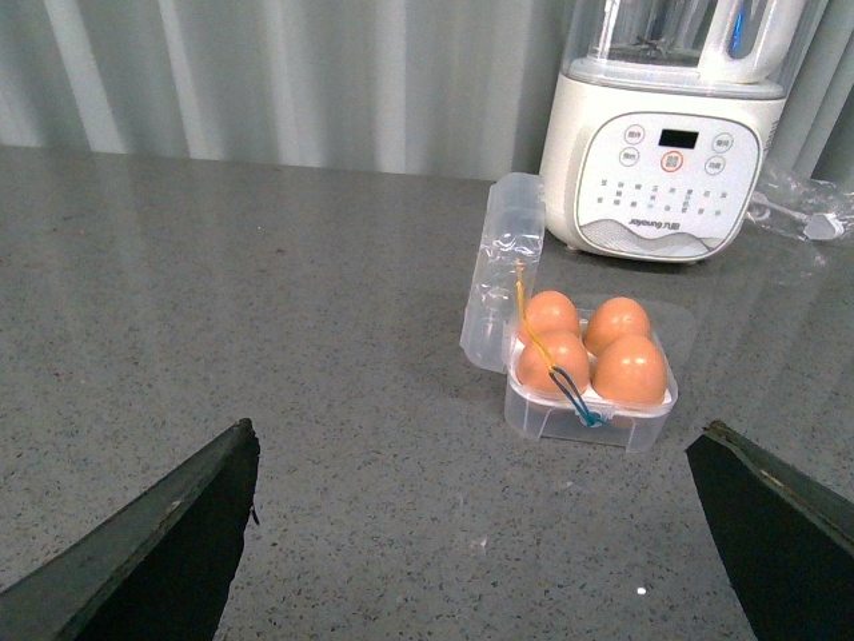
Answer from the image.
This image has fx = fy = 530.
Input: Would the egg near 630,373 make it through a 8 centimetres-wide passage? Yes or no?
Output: yes
